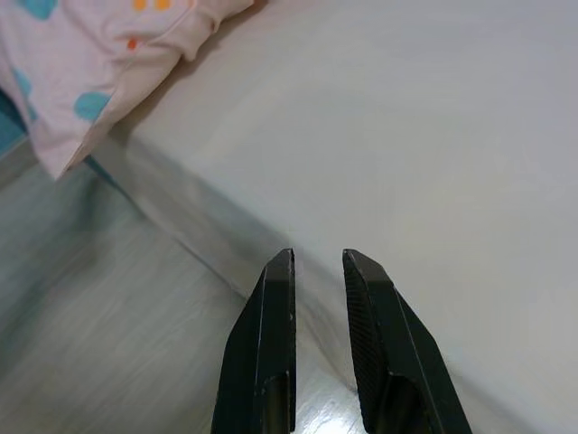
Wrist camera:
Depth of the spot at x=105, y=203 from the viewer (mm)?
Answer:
around 872 millimetres
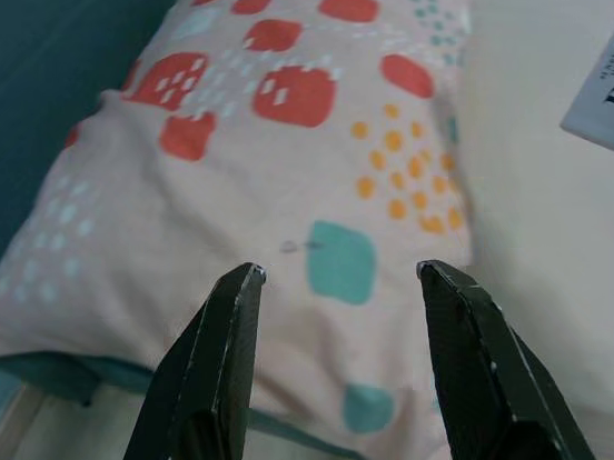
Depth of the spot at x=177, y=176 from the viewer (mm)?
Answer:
around 317 millimetres
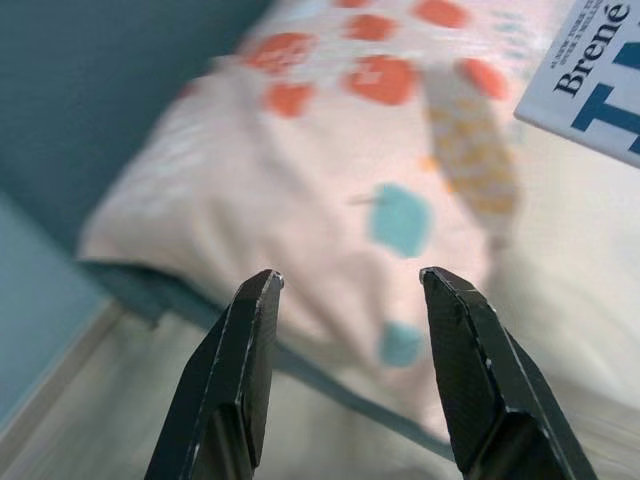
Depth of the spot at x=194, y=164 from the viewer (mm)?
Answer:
around 355 millimetres
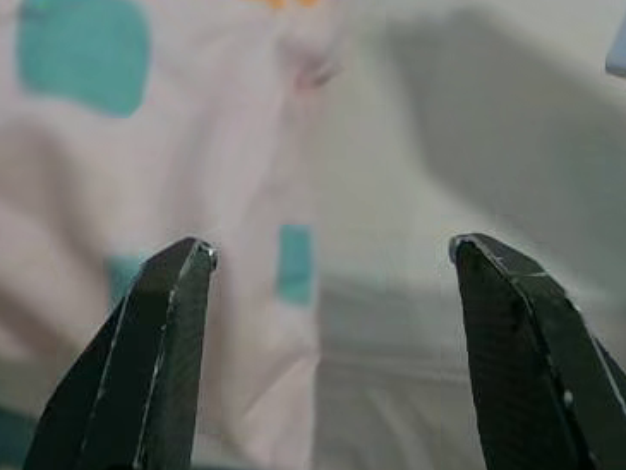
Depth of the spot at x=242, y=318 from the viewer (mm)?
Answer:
around 246 millimetres
